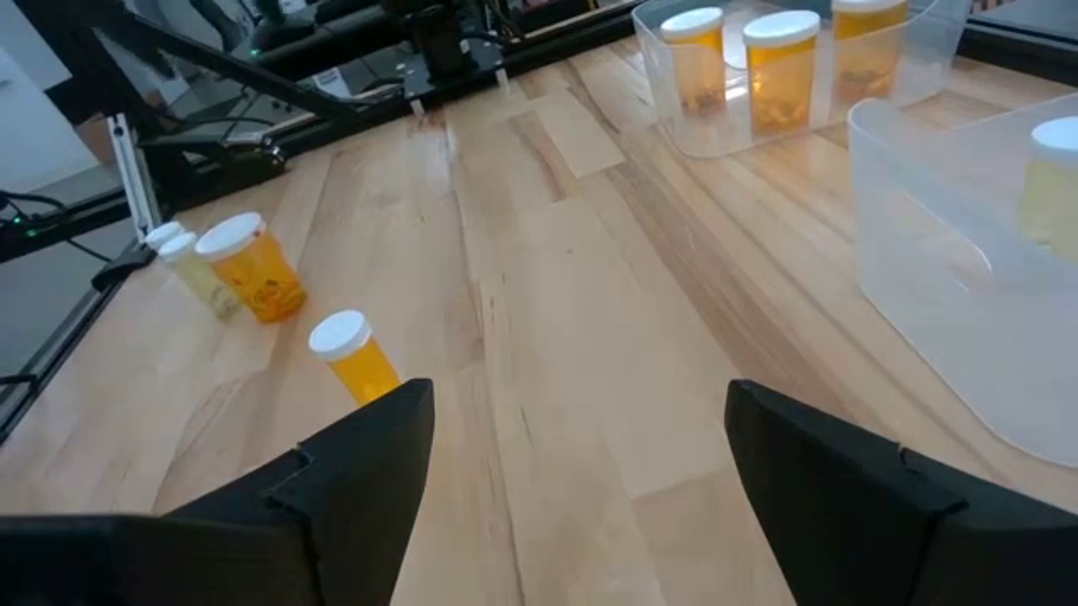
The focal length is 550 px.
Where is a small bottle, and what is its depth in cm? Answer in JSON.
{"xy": [342, 344], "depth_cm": 23.5}
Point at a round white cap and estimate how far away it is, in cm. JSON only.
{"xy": [784, 27], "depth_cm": 33.5}
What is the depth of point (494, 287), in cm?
34.0
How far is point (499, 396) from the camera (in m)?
0.268
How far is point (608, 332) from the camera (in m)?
0.281
